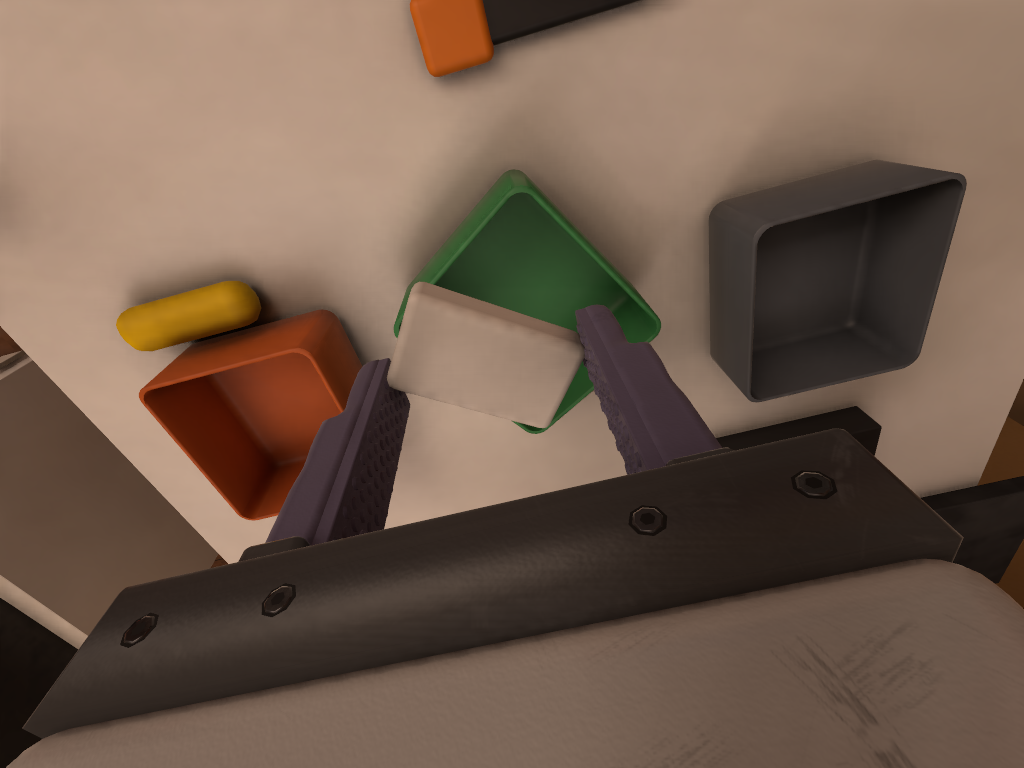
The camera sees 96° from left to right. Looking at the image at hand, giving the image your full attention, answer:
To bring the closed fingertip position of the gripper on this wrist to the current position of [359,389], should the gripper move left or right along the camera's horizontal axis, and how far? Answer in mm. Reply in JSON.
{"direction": "left", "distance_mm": 37}

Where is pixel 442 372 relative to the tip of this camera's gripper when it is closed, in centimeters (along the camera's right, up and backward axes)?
(-1.3, -0.5, 1.5)

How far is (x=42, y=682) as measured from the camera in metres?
0.929

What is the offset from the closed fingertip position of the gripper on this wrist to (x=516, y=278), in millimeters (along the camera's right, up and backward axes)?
(11, 62, -153)

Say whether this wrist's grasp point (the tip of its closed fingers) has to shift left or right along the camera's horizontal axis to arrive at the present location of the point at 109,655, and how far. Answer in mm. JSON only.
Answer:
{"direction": "left", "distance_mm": 46}

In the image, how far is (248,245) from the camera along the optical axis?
0.285 metres

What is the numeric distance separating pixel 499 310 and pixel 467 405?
32mm

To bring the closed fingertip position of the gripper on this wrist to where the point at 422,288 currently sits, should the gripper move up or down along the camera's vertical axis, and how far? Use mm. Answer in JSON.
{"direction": "up", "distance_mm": 19}

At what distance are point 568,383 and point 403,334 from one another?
0.171ft

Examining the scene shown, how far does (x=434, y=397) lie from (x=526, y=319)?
0.037 m

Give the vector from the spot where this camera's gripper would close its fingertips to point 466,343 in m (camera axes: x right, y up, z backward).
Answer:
(-0.005, 0.004, 0.019)

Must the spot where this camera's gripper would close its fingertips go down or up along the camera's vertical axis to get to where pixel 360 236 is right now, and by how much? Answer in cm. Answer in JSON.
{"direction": "up", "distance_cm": 8.4}

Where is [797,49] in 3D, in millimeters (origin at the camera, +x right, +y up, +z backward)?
(155, 182, -249)

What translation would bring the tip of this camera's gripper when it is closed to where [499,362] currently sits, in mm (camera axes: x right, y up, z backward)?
(4, -2, 15)

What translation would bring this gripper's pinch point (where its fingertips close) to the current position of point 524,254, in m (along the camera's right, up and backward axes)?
(0.016, 0.076, -0.144)

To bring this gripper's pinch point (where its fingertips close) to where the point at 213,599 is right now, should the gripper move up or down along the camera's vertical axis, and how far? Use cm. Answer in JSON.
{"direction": "down", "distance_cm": 3.9}

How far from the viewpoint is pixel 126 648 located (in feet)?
0.202

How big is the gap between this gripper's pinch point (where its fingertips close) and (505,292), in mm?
166

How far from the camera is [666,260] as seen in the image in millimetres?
308

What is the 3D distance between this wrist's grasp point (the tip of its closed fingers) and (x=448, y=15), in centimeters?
18.7
